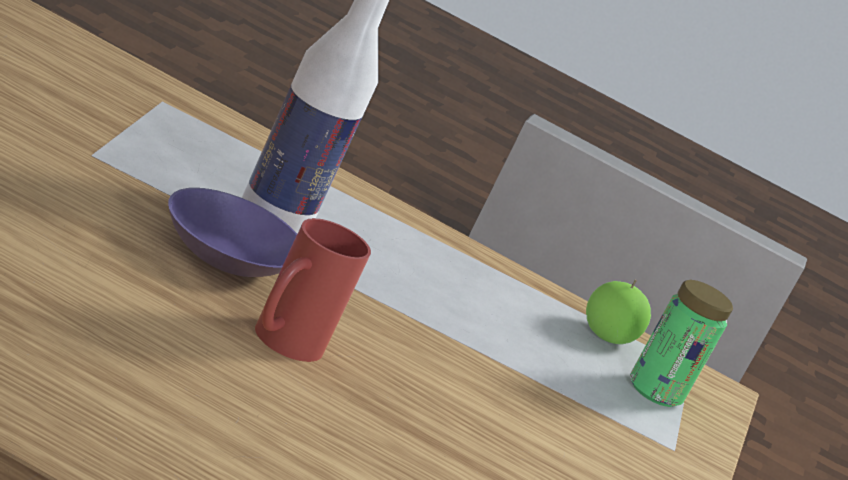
With the gripper opened to 0.031 m, will the jar fit between the fingers? No
what is distance of the mug to the camera
Tell me briefly. The camera sees the mug at a depth of 1.72 m.
Looking at this picture, how long is the mug? Tell me briefly. The real-world length of the mug comes to approximately 0.13 m.
Determine the length of the jar. Tell me briefly. The real-world length of the jar comes to approximately 0.13 m.
